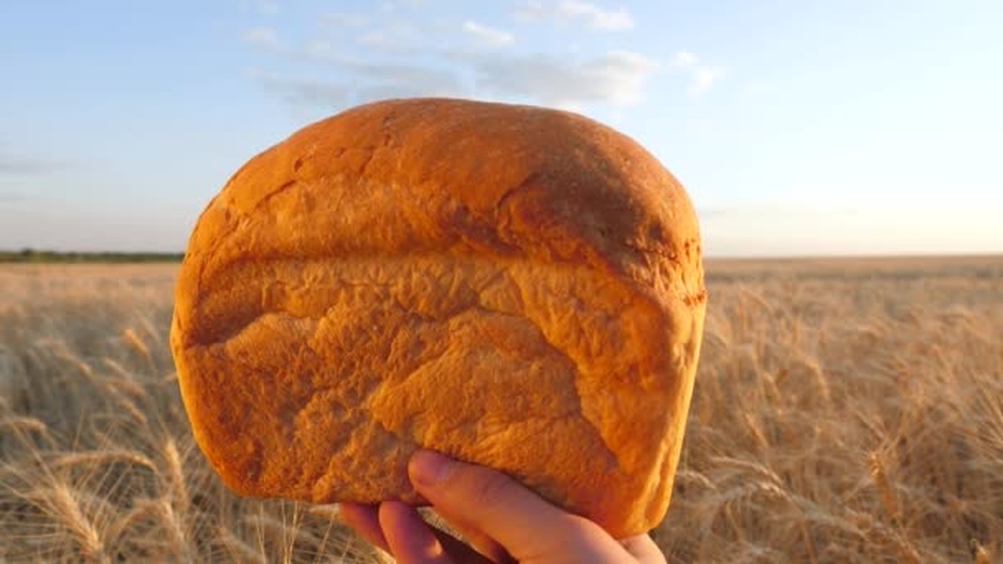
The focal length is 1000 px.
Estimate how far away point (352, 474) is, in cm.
41.5
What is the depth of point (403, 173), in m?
0.368
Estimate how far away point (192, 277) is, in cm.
41.8
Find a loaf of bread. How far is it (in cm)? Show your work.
Location: (444, 307)
Edges: (177, 307), (701, 312)
Apparent size = sqrt((701 - 177)^2 + (312 - 307)^2) = 524 px
Physical size ≈ 20.0 cm
Distance = focal length * physical size / apparent size = 1000 * 20.0 / 524 = 38.2 cm
